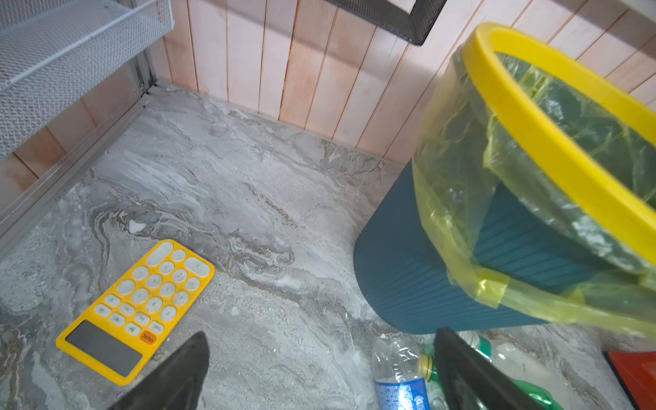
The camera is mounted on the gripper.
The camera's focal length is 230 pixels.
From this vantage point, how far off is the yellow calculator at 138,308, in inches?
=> 10.5 inches
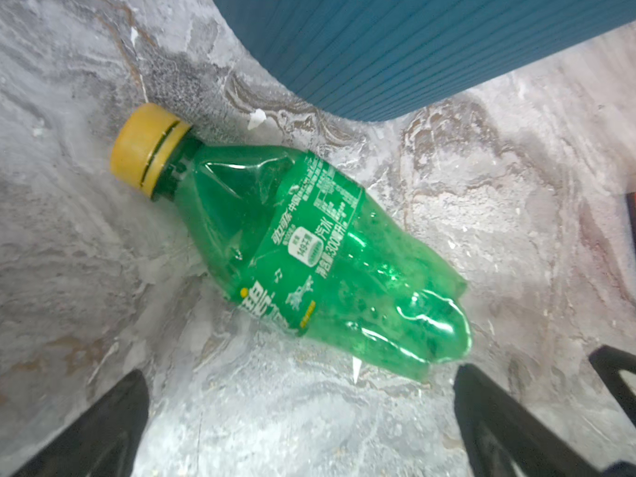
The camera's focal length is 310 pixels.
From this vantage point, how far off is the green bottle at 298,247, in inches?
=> 4.6 inches
